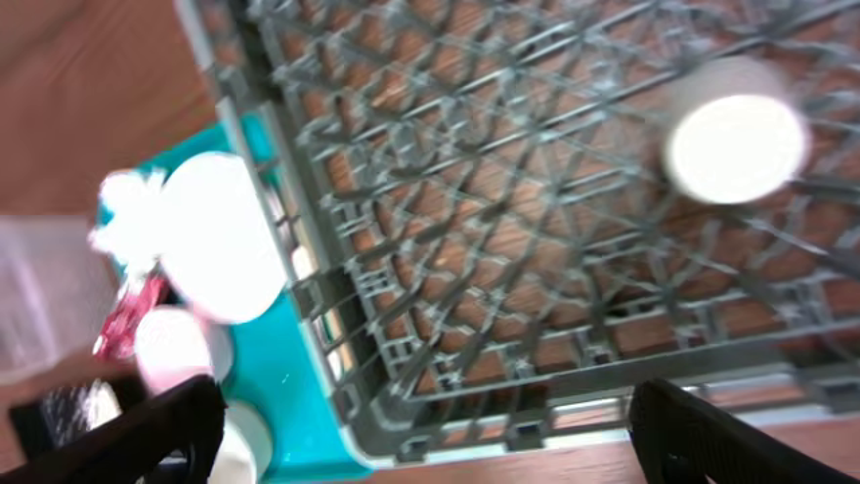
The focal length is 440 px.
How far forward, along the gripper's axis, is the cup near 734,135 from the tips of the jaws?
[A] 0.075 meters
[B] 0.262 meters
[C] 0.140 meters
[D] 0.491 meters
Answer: [C]
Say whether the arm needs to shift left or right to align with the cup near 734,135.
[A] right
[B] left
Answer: [A]
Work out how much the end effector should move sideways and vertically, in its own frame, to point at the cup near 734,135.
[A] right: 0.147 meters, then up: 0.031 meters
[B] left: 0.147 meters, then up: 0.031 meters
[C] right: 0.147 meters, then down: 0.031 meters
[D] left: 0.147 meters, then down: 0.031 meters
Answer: [A]
